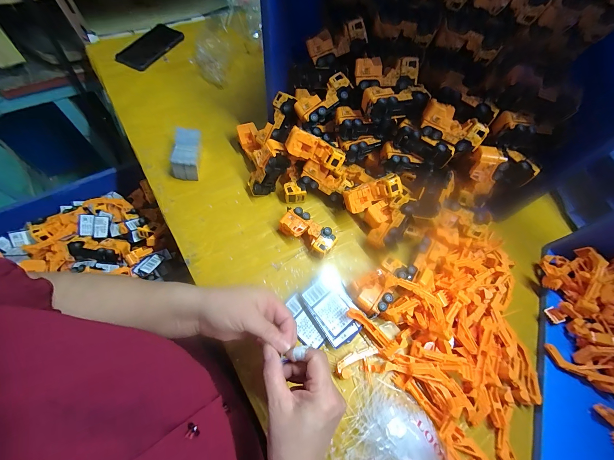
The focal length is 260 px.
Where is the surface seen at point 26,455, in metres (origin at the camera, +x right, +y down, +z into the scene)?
(-0.160, 0.129, 0.151)

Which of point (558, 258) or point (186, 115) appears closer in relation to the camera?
point (558, 258)

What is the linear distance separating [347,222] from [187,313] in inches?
12.08

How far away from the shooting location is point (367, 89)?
40.7cm

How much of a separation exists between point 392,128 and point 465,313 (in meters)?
0.32

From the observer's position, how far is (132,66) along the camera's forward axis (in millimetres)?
592

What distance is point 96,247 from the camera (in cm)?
53.6

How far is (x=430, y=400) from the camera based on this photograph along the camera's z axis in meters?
0.37

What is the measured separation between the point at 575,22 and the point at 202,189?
0.63 meters

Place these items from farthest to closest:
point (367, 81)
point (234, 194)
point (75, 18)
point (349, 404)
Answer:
point (75, 18)
point (234, 194)
point (367, 81)
point (349, 404)

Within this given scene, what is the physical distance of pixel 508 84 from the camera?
0.37m

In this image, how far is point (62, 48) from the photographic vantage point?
24.25 inches

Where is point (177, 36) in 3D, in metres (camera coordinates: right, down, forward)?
(-0.319, -0.476, 0.647)

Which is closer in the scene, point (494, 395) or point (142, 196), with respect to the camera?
point (494, 395)

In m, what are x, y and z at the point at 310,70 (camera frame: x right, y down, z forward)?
(0.006, -0.282, 0.464)

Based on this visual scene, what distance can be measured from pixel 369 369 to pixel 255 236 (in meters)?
0.27

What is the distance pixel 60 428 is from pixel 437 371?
15.52 inches

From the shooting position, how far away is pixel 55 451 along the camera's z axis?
16.1 centimetres

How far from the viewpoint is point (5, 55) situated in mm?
566

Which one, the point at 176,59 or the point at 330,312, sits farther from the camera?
the point at 176,59

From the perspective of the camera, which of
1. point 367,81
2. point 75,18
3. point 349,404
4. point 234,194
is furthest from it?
point 75,18

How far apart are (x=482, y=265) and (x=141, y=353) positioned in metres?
0.50

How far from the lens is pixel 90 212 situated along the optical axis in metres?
0.56
